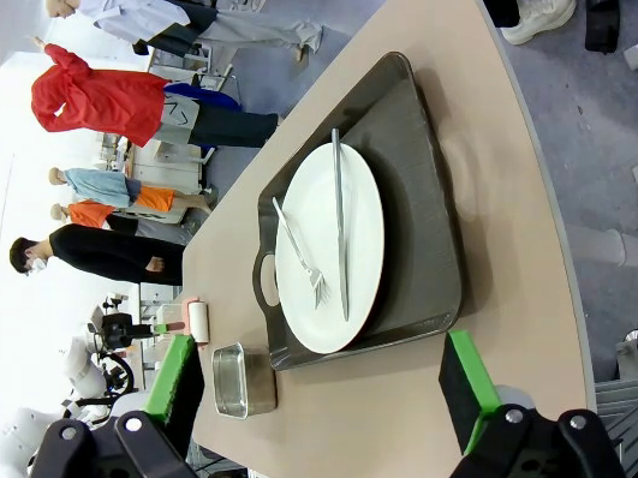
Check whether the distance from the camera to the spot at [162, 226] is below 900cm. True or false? true
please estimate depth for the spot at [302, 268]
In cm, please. 58.7cm
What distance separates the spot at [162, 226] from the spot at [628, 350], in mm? 3885mm
